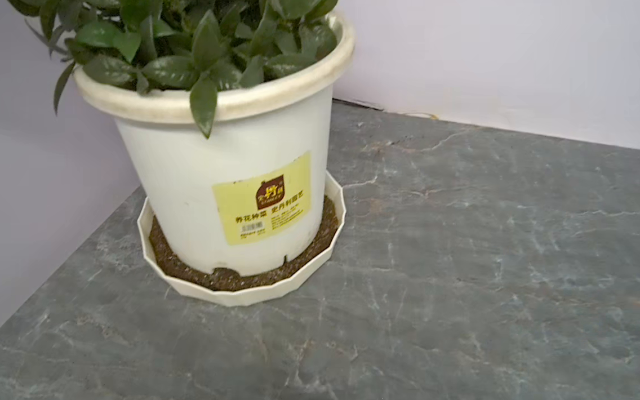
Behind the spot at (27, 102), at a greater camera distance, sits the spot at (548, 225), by 7 cm.
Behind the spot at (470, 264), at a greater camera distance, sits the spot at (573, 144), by 12 cm.
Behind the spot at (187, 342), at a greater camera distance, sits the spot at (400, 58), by 21 cm.
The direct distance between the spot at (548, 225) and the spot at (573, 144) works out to 13 cm.
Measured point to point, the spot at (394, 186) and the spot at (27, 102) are 30 cm apart.
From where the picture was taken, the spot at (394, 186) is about 36 cm away.
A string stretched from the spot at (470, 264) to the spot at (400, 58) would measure 25 cm.
